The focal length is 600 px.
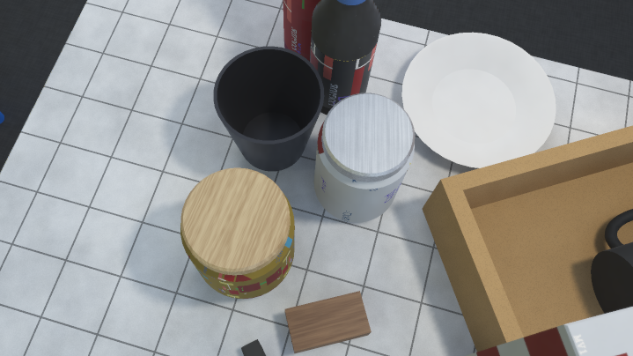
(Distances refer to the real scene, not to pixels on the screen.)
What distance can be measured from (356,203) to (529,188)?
169 mm

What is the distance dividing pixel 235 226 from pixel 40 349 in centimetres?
21.2

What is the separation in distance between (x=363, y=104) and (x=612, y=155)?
233 millimetres

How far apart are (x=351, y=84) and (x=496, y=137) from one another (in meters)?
0.16

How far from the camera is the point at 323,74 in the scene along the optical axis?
52.2 cm

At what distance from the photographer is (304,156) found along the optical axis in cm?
56.9

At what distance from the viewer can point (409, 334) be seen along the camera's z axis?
51.1 cm

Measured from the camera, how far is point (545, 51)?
54.38 inches

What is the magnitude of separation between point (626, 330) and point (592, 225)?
1.204ft

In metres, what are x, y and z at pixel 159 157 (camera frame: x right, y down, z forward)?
(-0.149, -0.020, 0.563)

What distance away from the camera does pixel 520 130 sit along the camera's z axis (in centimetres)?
57.7

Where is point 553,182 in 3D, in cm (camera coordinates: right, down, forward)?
(21.8, 0.5, 55.4)

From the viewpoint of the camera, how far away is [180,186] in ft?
1.81

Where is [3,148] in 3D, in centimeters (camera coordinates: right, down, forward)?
(-66.3, -6.3, 124.6)

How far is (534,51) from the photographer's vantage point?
4.528 feet

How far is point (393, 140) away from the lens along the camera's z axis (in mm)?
453

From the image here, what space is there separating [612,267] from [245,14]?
42.2cm

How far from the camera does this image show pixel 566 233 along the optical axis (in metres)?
0.55
